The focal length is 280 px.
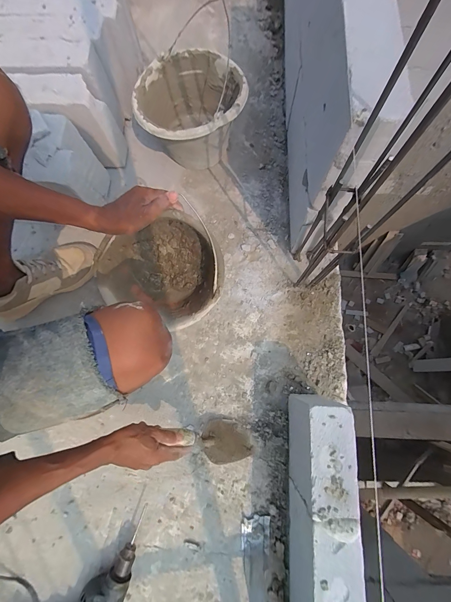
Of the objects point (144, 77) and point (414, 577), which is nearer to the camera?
point (144, 77)

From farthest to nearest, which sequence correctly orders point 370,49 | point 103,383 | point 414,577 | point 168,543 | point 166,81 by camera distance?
point 414,577
point 166,81
point 168,543
point 370,49
point 103,383

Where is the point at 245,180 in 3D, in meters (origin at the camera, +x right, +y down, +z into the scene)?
(0.056, -0.343, 0.787)

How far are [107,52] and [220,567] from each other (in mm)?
1165

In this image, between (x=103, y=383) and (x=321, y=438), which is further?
(x=321, y=438)

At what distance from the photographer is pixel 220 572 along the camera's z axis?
575 millimetres

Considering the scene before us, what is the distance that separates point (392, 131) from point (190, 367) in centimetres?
57.3

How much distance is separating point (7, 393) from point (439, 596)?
246.8 cm

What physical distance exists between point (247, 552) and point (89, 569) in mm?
331

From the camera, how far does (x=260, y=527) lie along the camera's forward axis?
0.589 metres

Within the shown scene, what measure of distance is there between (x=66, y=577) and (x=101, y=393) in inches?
21.84

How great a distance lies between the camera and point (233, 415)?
2.088ft

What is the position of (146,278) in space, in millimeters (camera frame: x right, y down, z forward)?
(-185, -53, 647)

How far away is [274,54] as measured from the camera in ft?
2.885

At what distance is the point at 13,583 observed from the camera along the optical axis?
22.93 inches

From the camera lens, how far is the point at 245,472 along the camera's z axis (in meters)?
0.615

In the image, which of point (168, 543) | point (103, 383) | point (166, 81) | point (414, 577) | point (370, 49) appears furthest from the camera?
point (414, 577)

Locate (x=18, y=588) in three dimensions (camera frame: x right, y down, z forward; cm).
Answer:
(-43.4, 60.3, 58.0)

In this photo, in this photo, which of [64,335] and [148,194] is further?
[148,194]

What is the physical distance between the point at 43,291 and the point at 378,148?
71.2 cm

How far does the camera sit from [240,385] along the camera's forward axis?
2.147ft

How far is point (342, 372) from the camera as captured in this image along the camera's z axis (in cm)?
65.3

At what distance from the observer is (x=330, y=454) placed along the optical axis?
17.57 inches
